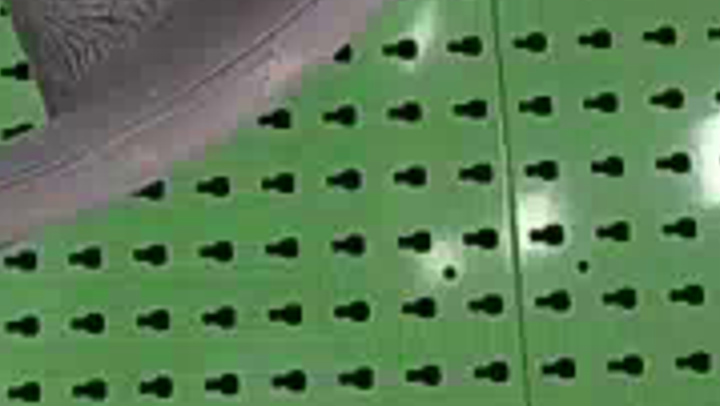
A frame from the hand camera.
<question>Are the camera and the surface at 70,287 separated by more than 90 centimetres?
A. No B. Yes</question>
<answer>A</answer>
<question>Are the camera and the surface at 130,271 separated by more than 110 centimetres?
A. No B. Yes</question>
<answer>A</answer>
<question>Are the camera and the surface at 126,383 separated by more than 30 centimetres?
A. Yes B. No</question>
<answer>A</answer>
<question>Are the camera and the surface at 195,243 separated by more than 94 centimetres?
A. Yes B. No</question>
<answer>B</answer>
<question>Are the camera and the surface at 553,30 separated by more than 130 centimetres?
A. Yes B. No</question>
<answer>B</answer>
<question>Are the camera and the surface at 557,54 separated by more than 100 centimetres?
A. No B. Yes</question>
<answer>A</answer>
